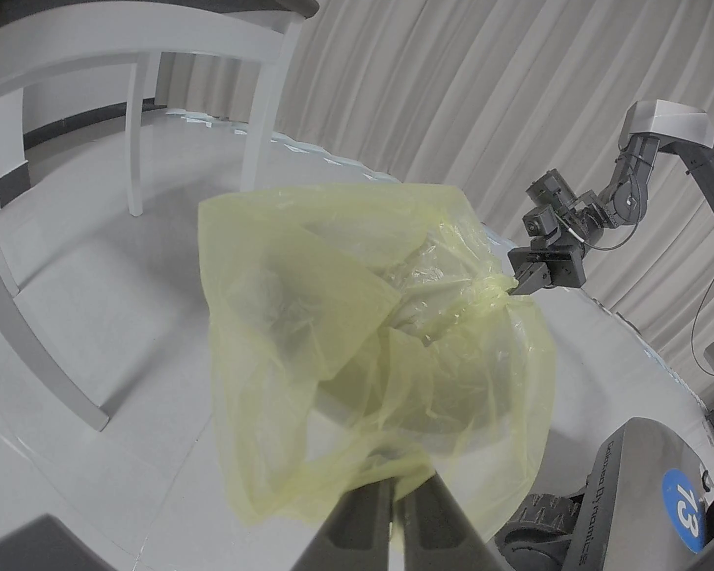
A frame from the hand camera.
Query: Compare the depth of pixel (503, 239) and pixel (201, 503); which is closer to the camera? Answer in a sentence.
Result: Between pixel (503, 239) and pixel (201, 503), the one closer to the camera is pixel (201, 503).
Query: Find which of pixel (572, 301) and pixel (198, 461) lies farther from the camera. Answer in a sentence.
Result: Ranking pixel (572, 301) and pixel (198, 461) by depth, the farther comes out as pixel (572, 301).
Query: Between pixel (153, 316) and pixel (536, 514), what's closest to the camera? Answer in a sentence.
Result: Comparing pixel (153, 316) and pixel (536, 514), the smaller distance from the camera belongs to pixel (536, 514).
